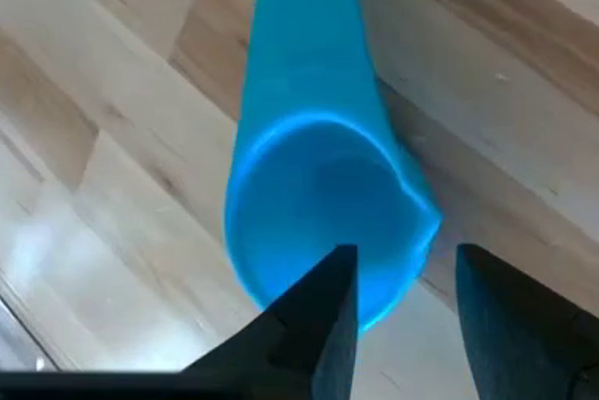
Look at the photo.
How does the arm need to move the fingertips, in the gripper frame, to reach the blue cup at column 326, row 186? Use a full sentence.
Your fingertips get to the blue cup at column 326, row 186 if you move the hand 21 millimeters left, 7 millimeters up and 32 millimeters forward.
